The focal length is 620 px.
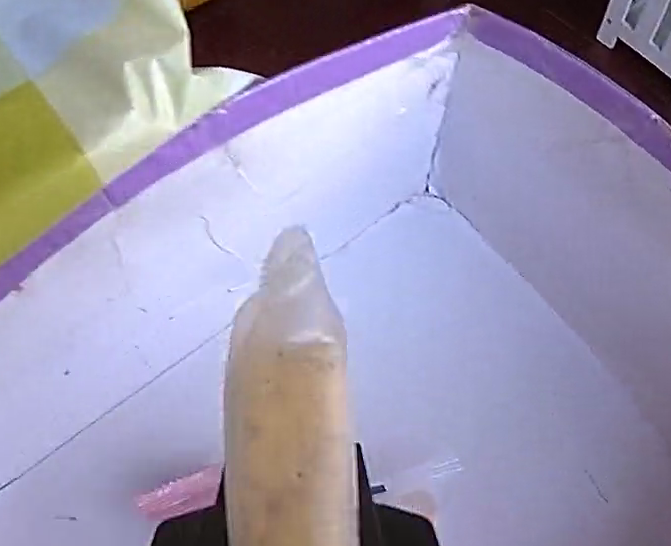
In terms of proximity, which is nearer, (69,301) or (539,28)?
(69,301)

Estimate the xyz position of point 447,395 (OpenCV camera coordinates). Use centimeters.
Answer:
(4.8, 5.2, 25.8)

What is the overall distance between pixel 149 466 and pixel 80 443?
0.111ft

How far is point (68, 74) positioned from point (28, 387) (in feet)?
0.382

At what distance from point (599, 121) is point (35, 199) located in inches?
7.18

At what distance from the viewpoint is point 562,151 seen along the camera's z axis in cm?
22.3

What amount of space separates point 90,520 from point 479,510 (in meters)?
0.162

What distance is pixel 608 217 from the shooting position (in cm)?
22.3

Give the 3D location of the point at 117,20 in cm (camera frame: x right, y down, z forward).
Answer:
(-6.0, -7.2, 15.6)

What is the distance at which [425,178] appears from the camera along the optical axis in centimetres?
29.3

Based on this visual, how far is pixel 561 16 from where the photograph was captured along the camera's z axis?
107.2 cm

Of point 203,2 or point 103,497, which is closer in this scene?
point 103,497

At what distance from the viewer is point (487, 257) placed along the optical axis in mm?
287

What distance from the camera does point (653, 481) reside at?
0.781ft

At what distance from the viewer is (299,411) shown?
0.084m

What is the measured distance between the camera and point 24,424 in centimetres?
21.6

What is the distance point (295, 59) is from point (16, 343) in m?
0.901

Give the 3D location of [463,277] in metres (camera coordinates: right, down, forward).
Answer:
(0.059, 0.001, 0.284)

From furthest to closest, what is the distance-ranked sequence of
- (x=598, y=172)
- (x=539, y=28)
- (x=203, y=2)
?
(x=539, y=28) → (x=203, y=2) → (x=598, y=172)

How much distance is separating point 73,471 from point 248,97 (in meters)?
0.173

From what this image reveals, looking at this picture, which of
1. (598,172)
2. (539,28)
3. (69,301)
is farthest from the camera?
(539,28)

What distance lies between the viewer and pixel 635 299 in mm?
231

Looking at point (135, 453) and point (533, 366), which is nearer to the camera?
point (135, 453)
